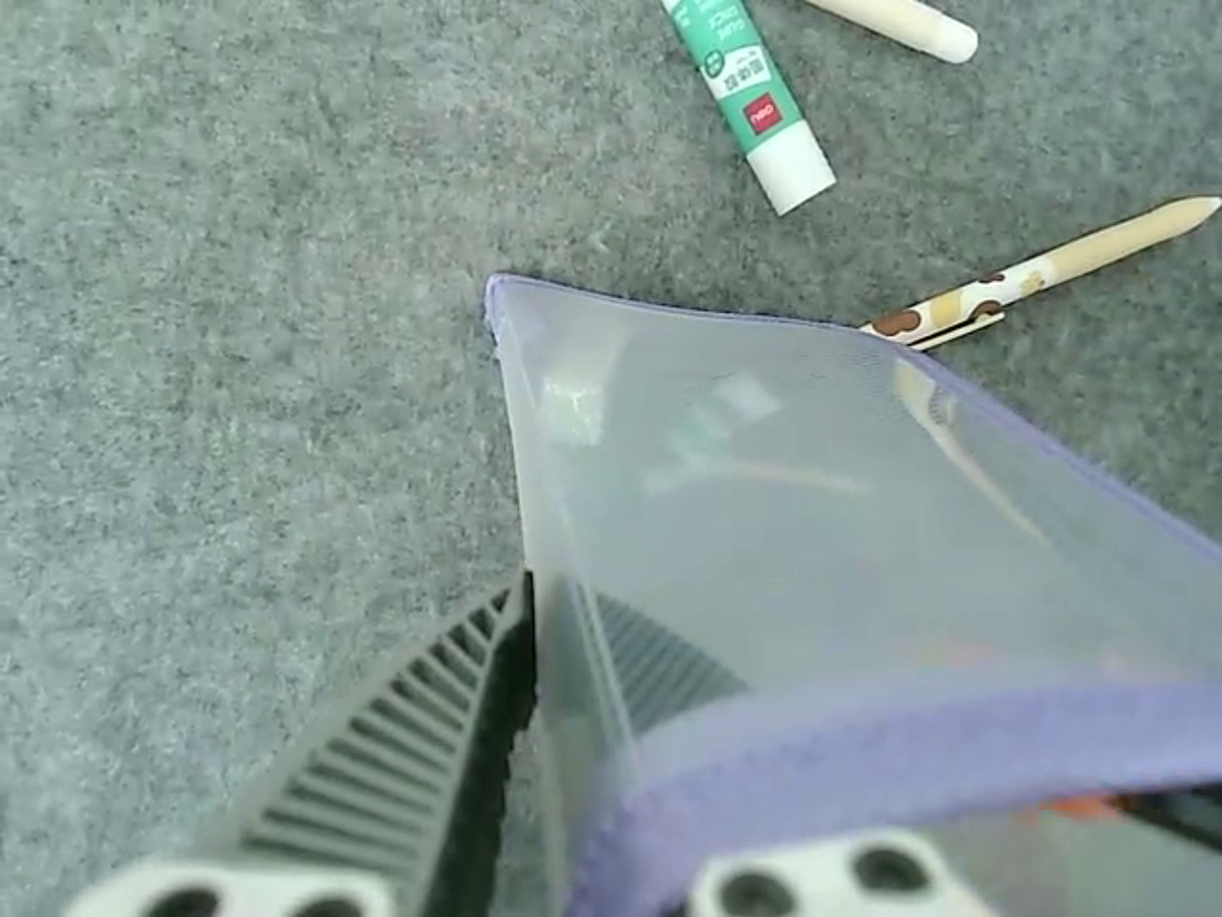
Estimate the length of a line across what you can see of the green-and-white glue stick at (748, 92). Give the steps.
Physical span ≈ 1.9 cm
Endpoints: (721, 108), (780, 76)
Span in the image = √((780 - 721)² + (108 - 76)²) = 67 px
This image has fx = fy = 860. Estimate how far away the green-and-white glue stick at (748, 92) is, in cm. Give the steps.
Distance from the camera = focal length × physical span / span in the image = 860 × 1.9 / 67 = 24.4 cm
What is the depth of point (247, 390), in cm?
24.8
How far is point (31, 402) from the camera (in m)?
0.240
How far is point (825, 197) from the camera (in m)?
0.271
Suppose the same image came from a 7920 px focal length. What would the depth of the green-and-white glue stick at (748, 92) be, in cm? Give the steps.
Distance from the camera = focal length × physical span / span in the image = 7920 × 1.9 / 67 = 224.6 cm
